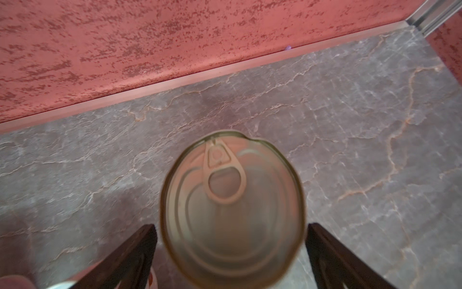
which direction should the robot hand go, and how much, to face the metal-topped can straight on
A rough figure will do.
Right 0 inches, then up 1 inch
